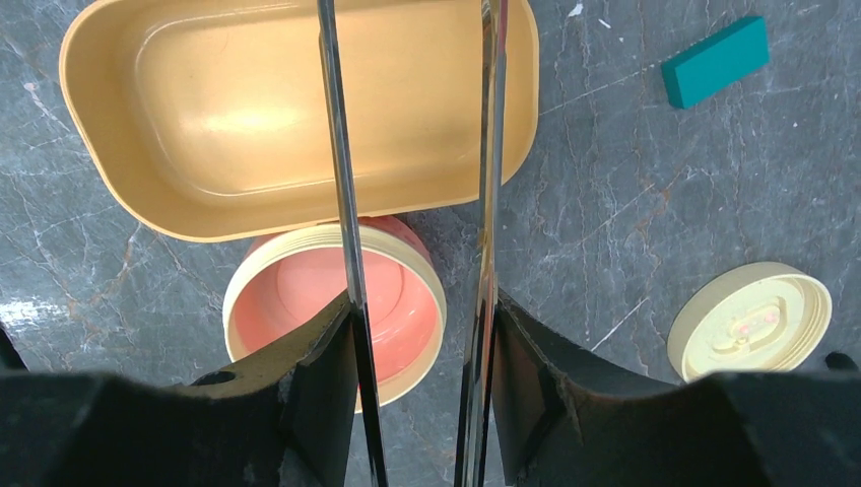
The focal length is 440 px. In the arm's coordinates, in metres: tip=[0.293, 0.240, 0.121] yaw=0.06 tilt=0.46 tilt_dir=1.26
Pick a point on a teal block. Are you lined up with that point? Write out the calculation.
Teal block: pixel (730, 53)
Spot straight below the gripper: (400, 216)
Gap right in the image ≈ 0.180 m
Gap up in the image ≈ 0.070 m
Image right, in the arm's axes = (cos(yaw), sin(yaw)) = (cos(0.06), sin(0.06)) = (0.998, 0.060)
Image up, in the arm's axes = (-sin(yaw), cos(yaw)) = (-0.060, 0.998)
Move = gap right * image right + gap up * image up = 0.180 * (0.998, 0.060) + 0.070 * (-0.060, 0.998) = (0.175, 0.081) m
Target = tip + move = (0.293, 0.240) + (0.175, 0.081) = (0.468, 0.321) m
Length of the move = sqrt(0.175^2 + 0.081^2) = 0.193 m
Lined up (within 0.02 m)? 0.193 >= 0.02, so no
